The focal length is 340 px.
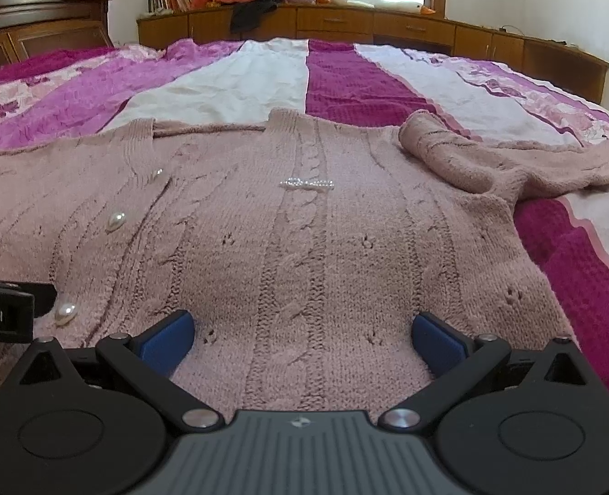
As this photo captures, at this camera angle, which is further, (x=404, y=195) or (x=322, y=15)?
(x=322, y=15)

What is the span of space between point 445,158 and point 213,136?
226 millimetres

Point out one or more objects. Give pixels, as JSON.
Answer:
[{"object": "dark wooden headboard", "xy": [20, 28]}]

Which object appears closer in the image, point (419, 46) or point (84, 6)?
point (84, 6)

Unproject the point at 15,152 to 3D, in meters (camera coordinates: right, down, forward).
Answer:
(-0.368, -0.117, 0.304)

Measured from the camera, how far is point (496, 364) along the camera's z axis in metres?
0.070

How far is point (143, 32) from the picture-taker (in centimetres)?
197.1

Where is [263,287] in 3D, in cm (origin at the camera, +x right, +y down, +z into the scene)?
(-1.8, 1.7, 14.8)

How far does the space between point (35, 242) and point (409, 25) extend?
2553 mm

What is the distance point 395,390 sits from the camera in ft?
0.366

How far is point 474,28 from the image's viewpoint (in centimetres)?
186.7

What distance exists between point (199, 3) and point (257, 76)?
2.141 meters

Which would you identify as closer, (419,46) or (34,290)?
(34,290)

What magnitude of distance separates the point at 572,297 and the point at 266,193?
0.188 meters

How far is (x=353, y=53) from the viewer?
104.7 cm

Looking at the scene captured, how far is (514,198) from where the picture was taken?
17.7cm

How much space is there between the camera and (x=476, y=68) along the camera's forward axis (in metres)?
0.960

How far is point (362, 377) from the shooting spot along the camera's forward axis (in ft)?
0.387
